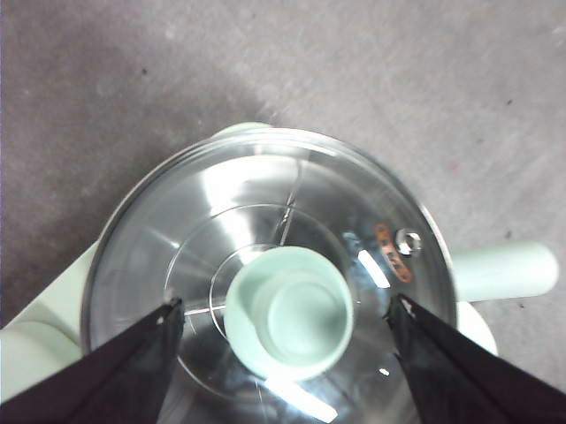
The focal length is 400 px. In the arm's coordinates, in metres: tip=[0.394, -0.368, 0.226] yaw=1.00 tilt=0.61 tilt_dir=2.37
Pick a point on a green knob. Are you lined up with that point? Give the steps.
Green knob: pixel (292, 311)
Going straight down, the gripper lands at: (290, 308)
Gap right in the image ≈ 0.001 m
Gap up in the image ≈ -0.001 m
Image right, in the arm's axes = (cos(yaw), sin(yaw)) = (cos(1.00), sin(1.00)) = (0.540, 0.841)
Image up, in the arm's axes = (-sin(yaw), cos(yaw)) = (-0.841, 0.540)
Move = gap right * image right + gap up * image up = 0.001 * (0.540, 0.841) + (-0.001) * (-0.841, 0.540) = (0.001, 0.000) m
New position = tip + move = (0.394, -0.368) + (0.001, 0.000) = (0.395, -0.368) m
Length of the move = sqrt(0.001^2 + 0.000^2) = 0.001 m
Lined up (within 0.02 m)? 0.001 < 0.02, so yes
